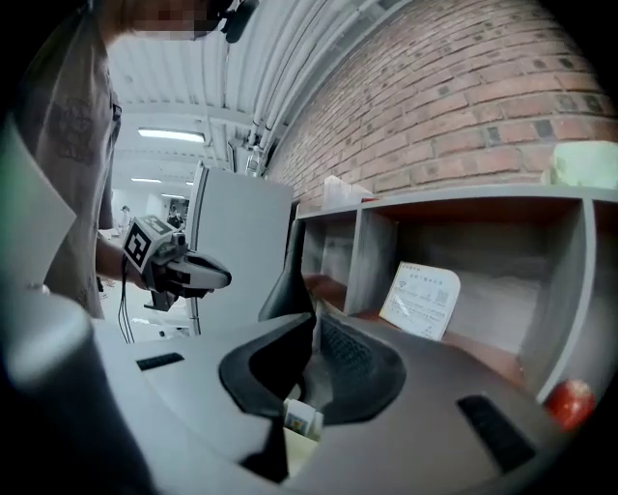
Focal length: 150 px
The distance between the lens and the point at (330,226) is 564 millimeters.
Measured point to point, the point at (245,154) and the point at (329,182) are 2697 millimeters apart.
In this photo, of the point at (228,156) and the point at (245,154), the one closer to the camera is the point at (245,154).
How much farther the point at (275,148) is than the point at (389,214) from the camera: 2012 millimeters.
